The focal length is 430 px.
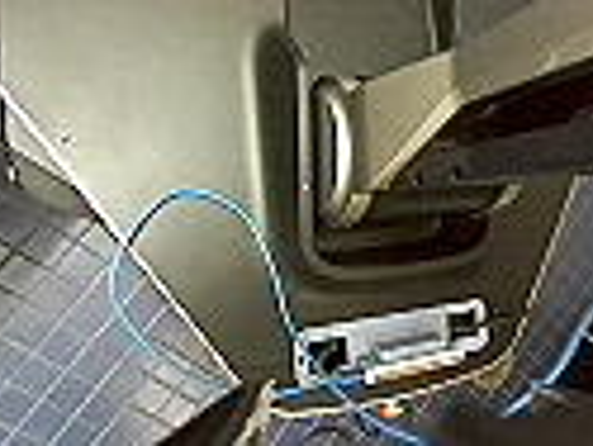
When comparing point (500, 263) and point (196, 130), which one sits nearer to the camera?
point (196, 130)

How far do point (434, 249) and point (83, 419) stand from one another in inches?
22.44

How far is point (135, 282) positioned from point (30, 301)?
0.136m

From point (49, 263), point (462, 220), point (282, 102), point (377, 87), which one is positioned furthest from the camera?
point (49, 263)

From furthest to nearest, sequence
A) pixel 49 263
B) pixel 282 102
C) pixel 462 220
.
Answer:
pixel 49 263, pixel 462 220, pixel 282 102

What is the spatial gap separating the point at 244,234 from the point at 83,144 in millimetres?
139

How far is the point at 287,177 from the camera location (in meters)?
0.355

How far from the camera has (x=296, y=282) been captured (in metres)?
0.377

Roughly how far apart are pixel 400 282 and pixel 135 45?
12.18 inches

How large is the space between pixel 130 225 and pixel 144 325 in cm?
37.1

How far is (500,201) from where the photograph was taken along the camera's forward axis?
367 millimetres

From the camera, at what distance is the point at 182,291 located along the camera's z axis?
0.350m

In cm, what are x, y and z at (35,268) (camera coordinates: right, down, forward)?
(-35.9, 6.2, 60.1)

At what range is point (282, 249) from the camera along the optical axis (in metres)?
0.368

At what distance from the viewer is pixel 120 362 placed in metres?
0.649

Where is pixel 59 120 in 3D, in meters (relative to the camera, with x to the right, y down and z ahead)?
(-0.173, -0.075, 0.321)

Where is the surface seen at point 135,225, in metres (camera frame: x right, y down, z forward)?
(-0.122, 0.002, 0.330)

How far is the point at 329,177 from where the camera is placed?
34.2cm

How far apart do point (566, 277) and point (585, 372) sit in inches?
8.36

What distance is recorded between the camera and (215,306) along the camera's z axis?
1.184 ft

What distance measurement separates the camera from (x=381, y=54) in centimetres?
44.1

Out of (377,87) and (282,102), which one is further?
(282,102)

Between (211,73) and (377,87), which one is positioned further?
(211,73)
